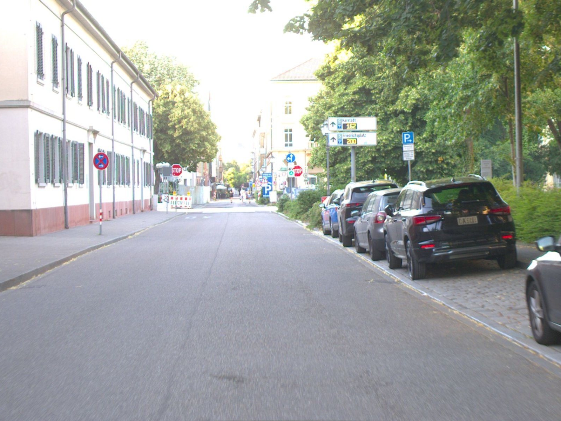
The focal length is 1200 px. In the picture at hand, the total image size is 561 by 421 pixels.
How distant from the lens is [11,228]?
120 ft

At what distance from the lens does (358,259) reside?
1009 inches

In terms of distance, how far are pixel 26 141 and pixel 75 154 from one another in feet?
22.0

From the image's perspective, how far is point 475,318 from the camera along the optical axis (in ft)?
47.4

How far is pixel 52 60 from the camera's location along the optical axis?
3895 cm

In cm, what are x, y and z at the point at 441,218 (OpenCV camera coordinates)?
(263, 13, 1957)

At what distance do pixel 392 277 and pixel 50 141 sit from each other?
64.1 feet

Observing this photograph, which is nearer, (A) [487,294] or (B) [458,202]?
(A) [487,294]

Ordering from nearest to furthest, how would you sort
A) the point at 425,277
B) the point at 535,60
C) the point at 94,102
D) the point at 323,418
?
1. the point at 323,418
2. the point at 425,277
3. the point at 535,60
4. the point at 94,102

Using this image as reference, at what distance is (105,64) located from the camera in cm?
5315

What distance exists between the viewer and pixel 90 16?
155 feet

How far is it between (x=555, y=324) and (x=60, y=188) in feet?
101

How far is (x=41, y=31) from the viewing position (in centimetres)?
3694

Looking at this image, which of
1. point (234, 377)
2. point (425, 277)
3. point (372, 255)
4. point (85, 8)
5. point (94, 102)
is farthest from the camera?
point (94, 102)

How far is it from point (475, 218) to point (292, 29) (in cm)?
439

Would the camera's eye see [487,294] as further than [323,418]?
Yes

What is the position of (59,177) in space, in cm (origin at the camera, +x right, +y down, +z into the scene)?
(-728, -108, 3956)

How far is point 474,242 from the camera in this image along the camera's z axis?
63.8ft

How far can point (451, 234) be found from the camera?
19512 mm

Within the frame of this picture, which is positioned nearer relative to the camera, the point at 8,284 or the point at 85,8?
the point at 8,284

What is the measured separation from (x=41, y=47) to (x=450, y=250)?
20.9 metres

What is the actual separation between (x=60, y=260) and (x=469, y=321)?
1269 cm

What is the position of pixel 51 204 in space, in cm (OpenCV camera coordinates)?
(-727, -19, 3804)
